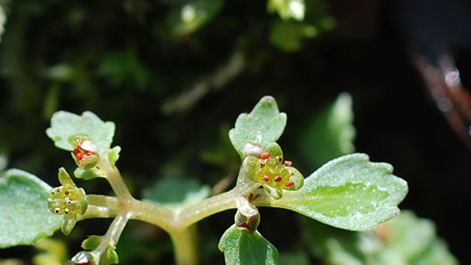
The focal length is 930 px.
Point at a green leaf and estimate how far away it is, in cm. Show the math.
Position in the image: (348, 194)
Opposite edges: (266, 202), (406, 188)
Size in the image = √((406 − 266)² + (202 − 188)²) = 141 px
Actual size ≈ 1.1 cm
Distance = focal length × actual size / size in the image = 930 × 1.1 / 141 = 7.3 cm
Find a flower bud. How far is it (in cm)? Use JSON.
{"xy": [67, 201], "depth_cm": 7.4}
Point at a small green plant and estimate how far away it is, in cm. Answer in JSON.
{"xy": [242, 243], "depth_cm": 7.2}
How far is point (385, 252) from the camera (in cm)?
9.9
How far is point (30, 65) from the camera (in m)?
0.11
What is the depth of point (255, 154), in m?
0.07
